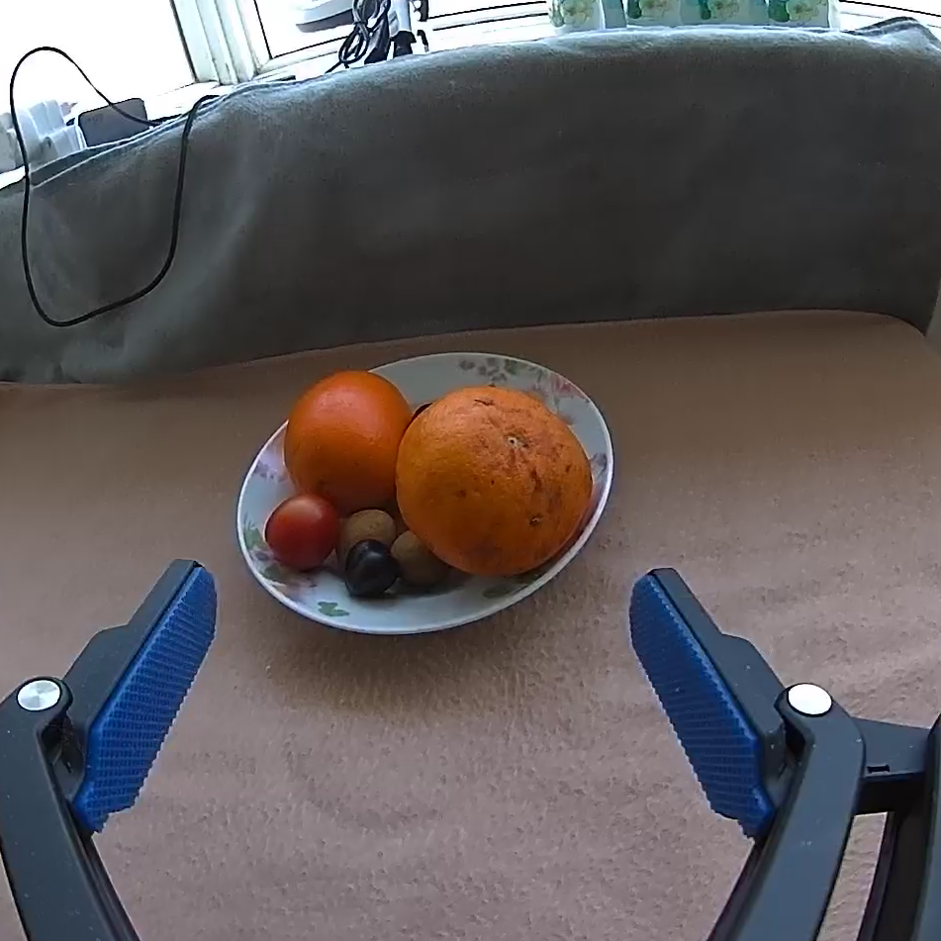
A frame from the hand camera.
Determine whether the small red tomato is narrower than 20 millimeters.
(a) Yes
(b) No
b

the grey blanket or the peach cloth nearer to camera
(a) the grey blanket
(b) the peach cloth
b

